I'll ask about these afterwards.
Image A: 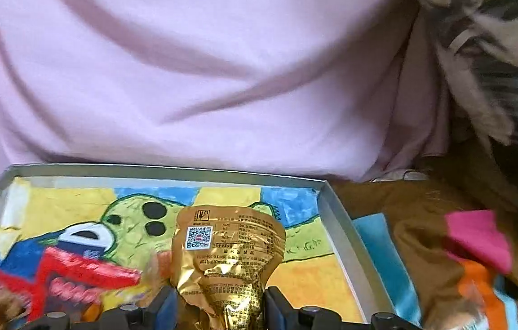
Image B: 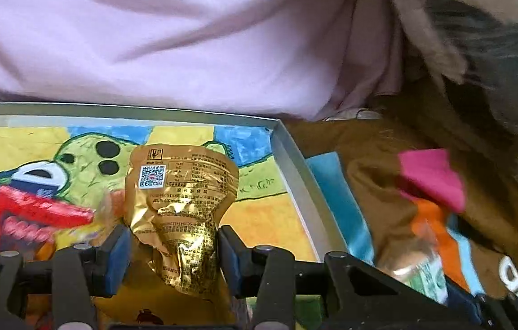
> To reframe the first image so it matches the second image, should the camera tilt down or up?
down
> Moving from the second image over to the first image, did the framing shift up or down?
up
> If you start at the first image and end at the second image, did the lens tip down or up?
down
